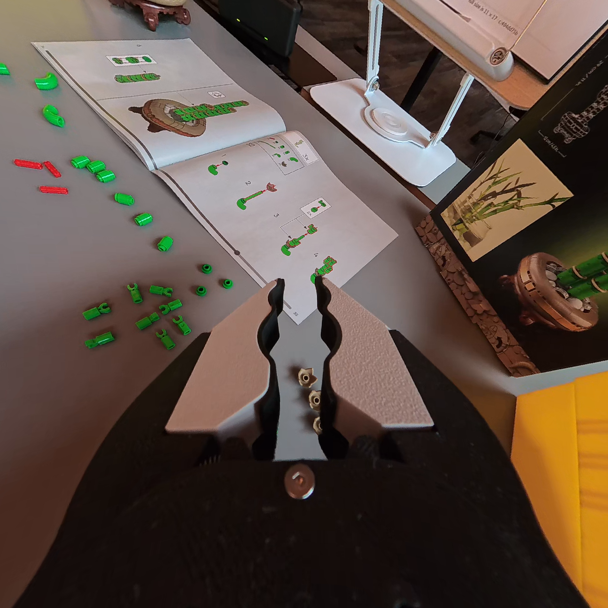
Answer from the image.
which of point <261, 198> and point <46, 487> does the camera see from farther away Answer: point <261, 198>
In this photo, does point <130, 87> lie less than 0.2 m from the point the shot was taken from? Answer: no
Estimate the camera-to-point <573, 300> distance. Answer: 0.199 m
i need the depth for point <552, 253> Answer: 0.204 m
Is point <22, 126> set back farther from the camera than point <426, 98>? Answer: no
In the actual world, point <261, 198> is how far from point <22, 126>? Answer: 0.200 m
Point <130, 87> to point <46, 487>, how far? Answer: 0.354 m
